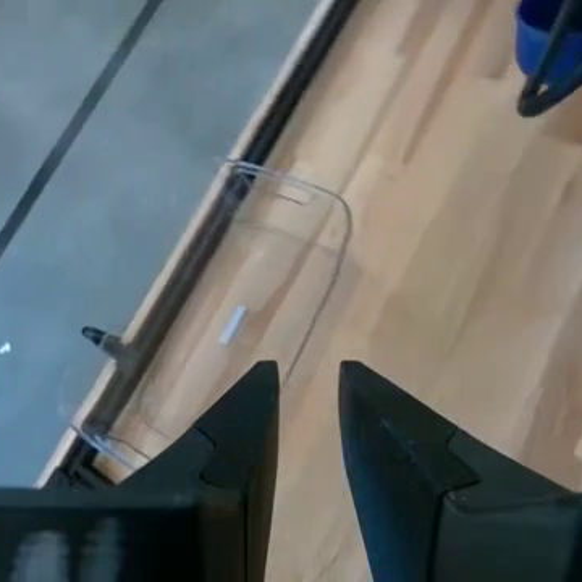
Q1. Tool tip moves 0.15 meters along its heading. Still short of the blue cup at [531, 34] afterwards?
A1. Yes.

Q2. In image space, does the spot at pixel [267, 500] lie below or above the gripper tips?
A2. Below.

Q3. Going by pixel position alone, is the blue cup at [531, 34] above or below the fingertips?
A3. Above.

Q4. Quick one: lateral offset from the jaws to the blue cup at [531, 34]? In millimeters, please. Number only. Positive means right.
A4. 167

